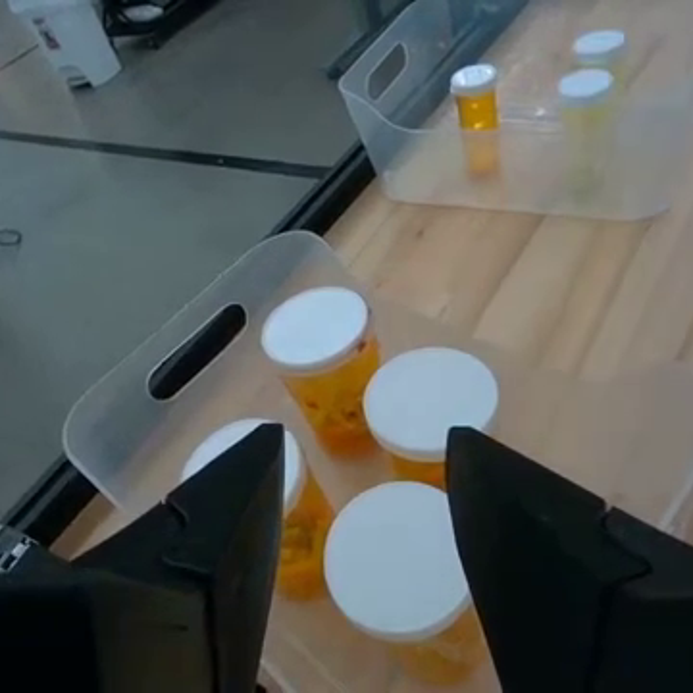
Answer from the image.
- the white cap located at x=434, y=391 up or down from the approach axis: down
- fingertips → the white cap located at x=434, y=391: 0.12 m
